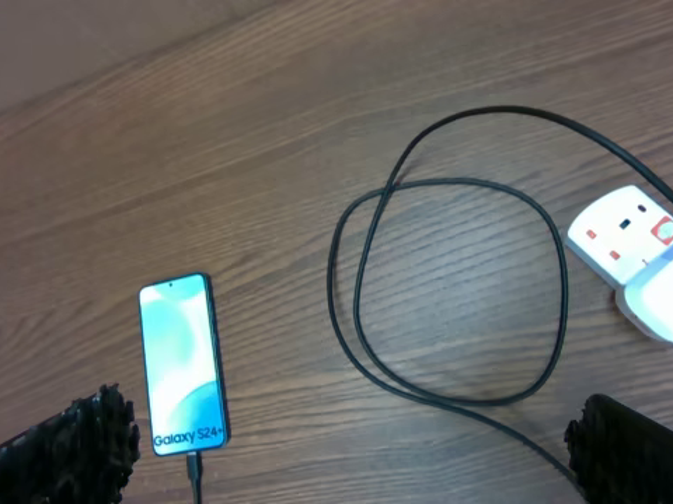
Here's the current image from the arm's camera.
**Question:** If the camera pans left, will the phone drift toward the middle of the frame? Answer in JSON.
**Answer:** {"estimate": "yes"}

**Question:** To put the phone at the image centre by turning the camera, should the camera turn left or right? Answer in JSON.
**Answer:** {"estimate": "left"}

